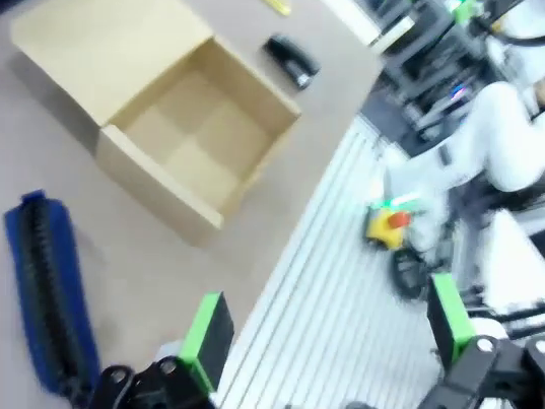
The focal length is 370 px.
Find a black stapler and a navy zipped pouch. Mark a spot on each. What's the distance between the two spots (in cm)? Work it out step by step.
Black stapler: at (289, 60), depth ≈ 67.7 cm
Navy zipped pouch: at (48, 293), depth ≈ 25.5 cm
Gap across the image ≈ 38.5 cm
Depth gap = 67.7 − 25.5 = 42.2 cm
Straight-line distance = √(gap across the image² + depth gap²) = √(38.5² + 42.2²) = 57.1 cm
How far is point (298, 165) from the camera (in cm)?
63.8
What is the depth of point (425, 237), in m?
0.990
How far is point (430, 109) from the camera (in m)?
2.496
